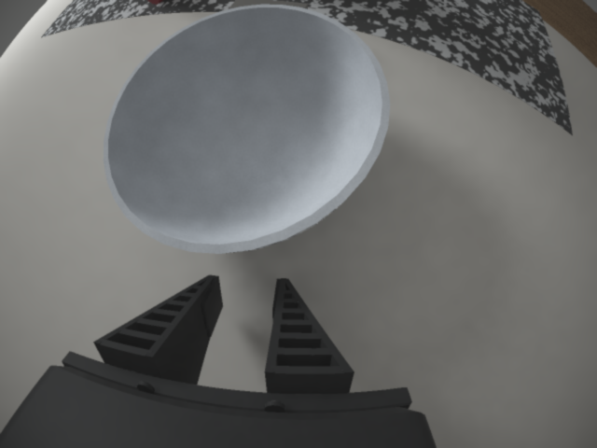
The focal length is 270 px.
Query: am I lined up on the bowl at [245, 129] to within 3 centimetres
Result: Nope
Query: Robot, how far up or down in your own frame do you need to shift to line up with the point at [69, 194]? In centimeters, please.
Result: Up: 3.9 centimetres
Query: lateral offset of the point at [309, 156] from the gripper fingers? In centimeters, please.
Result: Right: 2.8 centimetres
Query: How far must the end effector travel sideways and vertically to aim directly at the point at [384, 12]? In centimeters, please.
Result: Right: 8.8 centimetres; up: 16.9 centimetres
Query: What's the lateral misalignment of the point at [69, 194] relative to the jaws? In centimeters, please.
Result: Left: 14.5 centimetres
